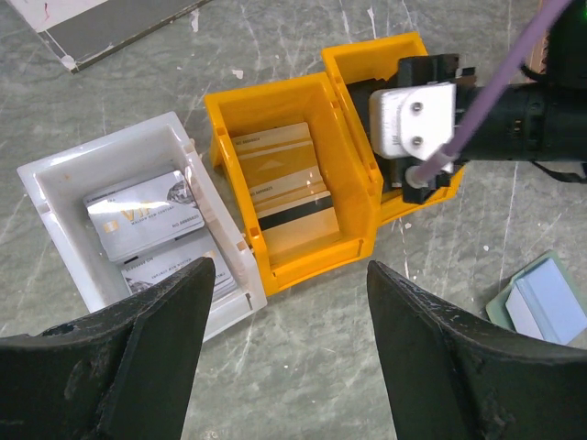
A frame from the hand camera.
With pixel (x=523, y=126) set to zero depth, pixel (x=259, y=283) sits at 6.1 centimetres.
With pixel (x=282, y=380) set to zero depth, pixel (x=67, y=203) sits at -5.6 centimetres.
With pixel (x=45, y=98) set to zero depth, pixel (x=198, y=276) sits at -21.5 centimetres.
